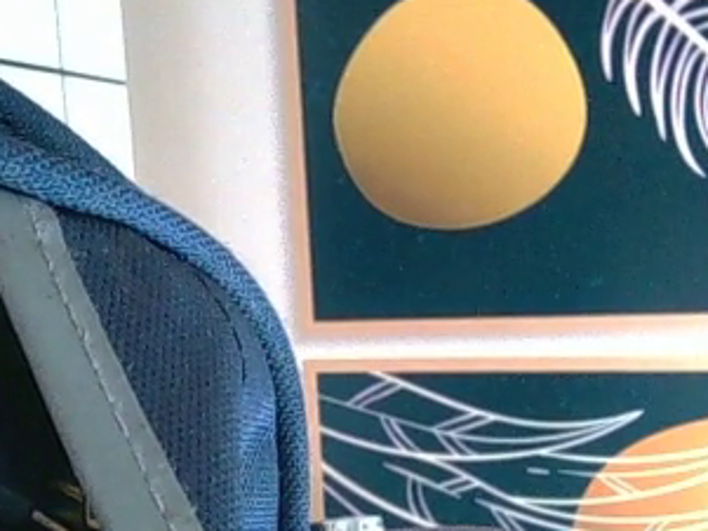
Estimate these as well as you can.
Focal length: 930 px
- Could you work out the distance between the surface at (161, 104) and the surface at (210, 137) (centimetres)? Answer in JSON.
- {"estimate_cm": 4.9}
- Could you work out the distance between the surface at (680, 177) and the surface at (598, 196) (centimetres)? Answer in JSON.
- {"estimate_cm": 5.4}
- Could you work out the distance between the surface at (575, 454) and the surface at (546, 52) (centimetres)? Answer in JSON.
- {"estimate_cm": 29.6}
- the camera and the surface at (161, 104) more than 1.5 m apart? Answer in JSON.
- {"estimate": false}
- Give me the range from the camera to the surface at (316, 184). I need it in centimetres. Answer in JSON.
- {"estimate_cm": 74.7}
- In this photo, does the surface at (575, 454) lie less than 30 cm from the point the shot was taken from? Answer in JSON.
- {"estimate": false}
